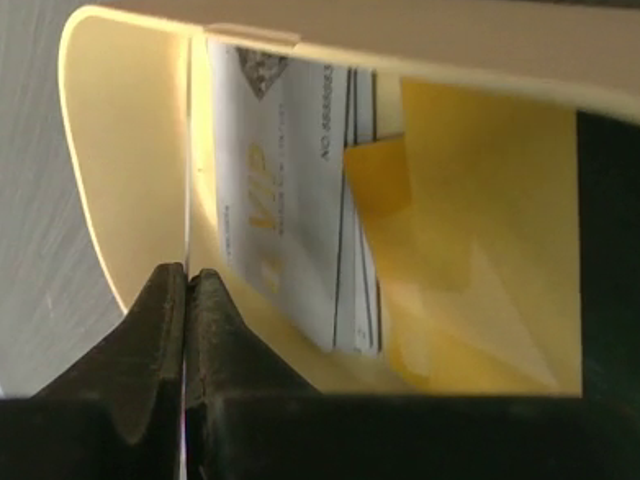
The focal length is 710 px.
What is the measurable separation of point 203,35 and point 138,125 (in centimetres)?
8.9

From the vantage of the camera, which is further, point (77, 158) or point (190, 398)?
point (77, 158)

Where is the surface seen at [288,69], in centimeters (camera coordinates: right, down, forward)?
(-0.7, -3.9, 16.2)

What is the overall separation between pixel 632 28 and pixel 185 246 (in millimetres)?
149

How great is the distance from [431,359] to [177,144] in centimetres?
9.9

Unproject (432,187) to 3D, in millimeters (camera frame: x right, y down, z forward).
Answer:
(21, -10, 141)

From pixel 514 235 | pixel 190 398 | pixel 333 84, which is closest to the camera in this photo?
pixel 190 398

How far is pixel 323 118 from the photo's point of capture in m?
0.160

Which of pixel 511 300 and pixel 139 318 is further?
pixel 511 300

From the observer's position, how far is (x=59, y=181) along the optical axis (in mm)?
353

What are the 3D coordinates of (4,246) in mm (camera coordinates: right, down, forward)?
(-245, 6, 520)

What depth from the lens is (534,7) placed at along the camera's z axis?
0.113 meters

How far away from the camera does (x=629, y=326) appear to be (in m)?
0.123

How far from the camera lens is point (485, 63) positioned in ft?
0.280

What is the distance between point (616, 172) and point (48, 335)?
1.522ft

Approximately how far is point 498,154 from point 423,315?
0.045 metres

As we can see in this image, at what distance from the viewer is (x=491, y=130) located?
0.411 feet

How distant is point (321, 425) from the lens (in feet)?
0.111

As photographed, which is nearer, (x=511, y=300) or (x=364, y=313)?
(x=511, y=300)

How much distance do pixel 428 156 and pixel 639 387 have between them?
0.170ft

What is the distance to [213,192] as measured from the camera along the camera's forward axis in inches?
8.30

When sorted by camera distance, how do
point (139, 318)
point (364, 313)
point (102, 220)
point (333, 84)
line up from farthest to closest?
point (102, 220) → point (364, 313) → point (333, 84) → point (139, 318)

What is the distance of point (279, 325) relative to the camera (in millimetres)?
201
